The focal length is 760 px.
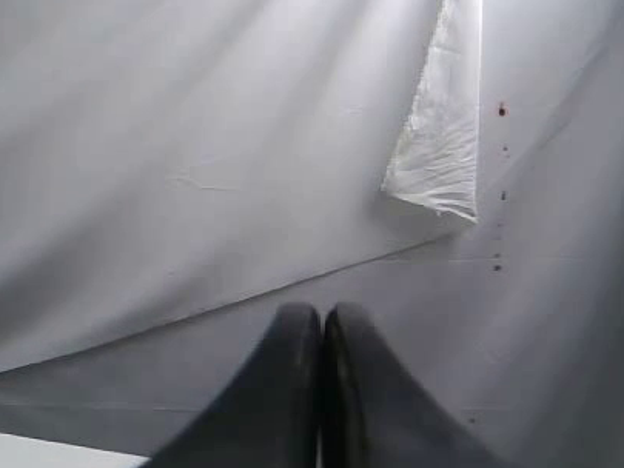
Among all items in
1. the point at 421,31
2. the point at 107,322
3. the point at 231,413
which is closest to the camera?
the point at 231,413

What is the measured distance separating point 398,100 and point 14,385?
0.804m

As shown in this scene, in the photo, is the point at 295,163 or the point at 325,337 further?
the point at 295,163

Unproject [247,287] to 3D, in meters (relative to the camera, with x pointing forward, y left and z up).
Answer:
(1.257, 0.107, -0.087)

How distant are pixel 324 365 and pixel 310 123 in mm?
1141

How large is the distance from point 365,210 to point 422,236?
0.101 meters

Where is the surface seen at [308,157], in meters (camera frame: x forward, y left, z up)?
(1.229, 0.005, 0.124)

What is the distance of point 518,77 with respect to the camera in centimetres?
119.5

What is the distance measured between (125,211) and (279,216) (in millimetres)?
256

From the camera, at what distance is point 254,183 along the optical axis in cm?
123.8

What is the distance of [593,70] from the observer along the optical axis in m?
1.184

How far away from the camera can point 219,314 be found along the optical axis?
4.158 ft

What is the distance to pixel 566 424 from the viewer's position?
4.087ft

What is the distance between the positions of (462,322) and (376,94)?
395mm

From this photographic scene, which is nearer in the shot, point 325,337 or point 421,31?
point 325,337

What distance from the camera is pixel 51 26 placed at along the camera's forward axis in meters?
1.230

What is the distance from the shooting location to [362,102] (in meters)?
1.213

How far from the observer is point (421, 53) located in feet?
3.931

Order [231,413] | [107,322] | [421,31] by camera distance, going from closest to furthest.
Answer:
[231,413] < [421,31] < [107,322]

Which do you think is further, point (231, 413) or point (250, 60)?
point (250, 60)

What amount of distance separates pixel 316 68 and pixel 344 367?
1.158 metres

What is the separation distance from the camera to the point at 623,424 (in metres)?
1.236

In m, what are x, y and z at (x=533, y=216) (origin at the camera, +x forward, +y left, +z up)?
(1.217, -0.355, 0.029)
